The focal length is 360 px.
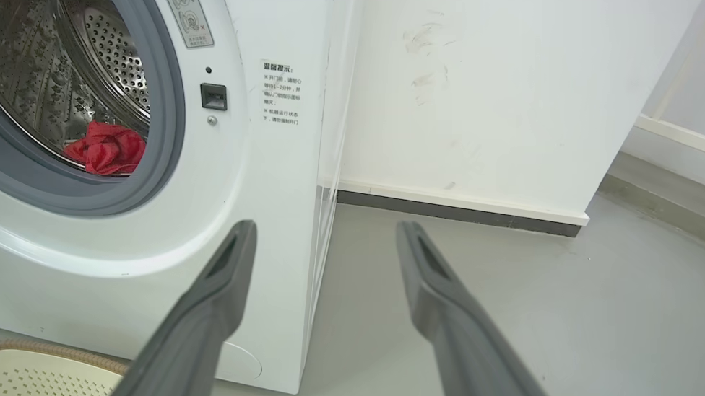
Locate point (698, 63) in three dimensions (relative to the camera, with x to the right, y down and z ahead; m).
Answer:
(1.060, -0.412, 1.134)

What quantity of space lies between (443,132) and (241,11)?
2.341 feet

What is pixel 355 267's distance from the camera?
827 millimetres

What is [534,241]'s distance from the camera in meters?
0.994

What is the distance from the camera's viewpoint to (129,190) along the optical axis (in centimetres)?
36.1

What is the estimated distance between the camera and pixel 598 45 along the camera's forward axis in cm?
76.4

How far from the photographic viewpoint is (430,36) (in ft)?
2.565

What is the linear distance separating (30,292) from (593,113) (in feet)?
3.689

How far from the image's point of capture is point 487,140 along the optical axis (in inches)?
35.31

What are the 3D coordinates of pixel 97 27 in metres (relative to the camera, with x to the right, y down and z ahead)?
(-0.494, -0.333, 0.645)

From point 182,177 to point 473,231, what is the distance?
2.731 feet

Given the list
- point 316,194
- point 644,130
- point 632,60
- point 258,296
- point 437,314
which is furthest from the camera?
point 644,130

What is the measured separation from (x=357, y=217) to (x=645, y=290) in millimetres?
715

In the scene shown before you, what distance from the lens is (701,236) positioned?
1.084m

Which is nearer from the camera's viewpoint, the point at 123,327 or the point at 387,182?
the point at 123,327

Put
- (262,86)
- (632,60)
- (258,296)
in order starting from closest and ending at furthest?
(262,86)
(258,296)
(632,60)

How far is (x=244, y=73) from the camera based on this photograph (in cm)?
27.1

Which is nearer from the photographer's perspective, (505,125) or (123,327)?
(123,327)

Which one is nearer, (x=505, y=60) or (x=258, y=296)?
(x=258, y=296)

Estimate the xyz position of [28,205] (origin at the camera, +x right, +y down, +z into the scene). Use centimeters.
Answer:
(-39.9, 0.9, 39.4)

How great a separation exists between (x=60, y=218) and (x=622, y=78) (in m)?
1.050

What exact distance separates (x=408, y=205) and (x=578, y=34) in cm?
53.6

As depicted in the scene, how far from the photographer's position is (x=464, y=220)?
1027 mm
